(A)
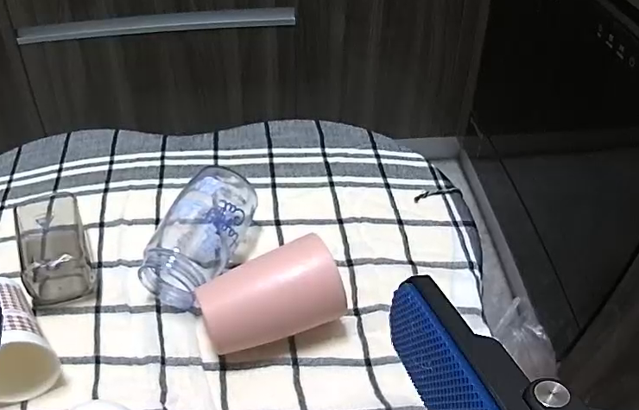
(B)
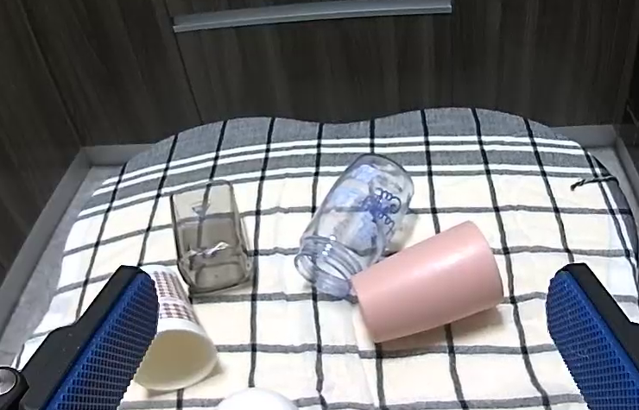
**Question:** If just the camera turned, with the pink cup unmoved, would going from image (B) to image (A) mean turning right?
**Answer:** yes

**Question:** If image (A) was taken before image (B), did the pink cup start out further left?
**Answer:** yes

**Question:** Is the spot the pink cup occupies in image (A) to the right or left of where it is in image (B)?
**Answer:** left

